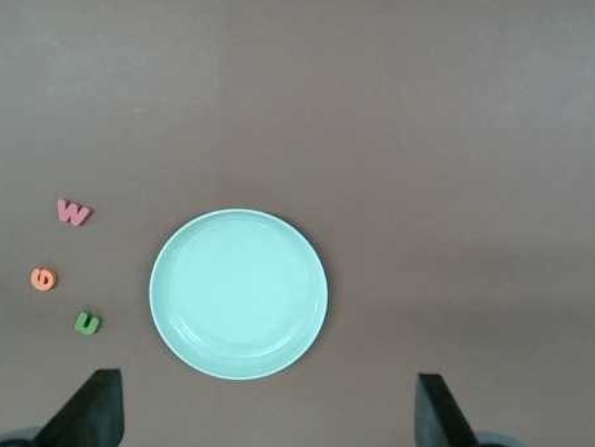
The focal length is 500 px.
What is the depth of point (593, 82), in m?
0.553
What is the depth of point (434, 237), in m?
0.574
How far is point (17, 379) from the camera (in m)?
0.595
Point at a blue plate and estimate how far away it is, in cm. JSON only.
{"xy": [239, 278], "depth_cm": 57.5}
